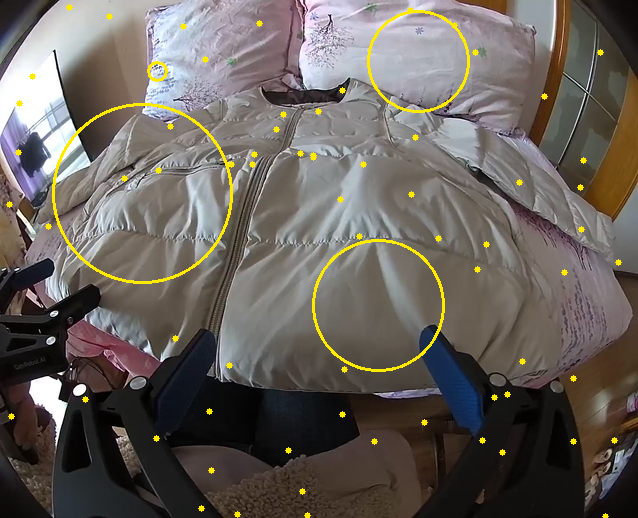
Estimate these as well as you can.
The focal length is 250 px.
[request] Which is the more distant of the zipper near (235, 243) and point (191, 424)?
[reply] point (191, 424)
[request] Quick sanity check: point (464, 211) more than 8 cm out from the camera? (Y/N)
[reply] Y.
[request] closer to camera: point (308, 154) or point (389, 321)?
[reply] point (389, 321)
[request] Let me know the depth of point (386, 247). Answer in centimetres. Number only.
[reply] 15.5
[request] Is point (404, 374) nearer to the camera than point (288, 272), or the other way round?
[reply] point (404, 374)
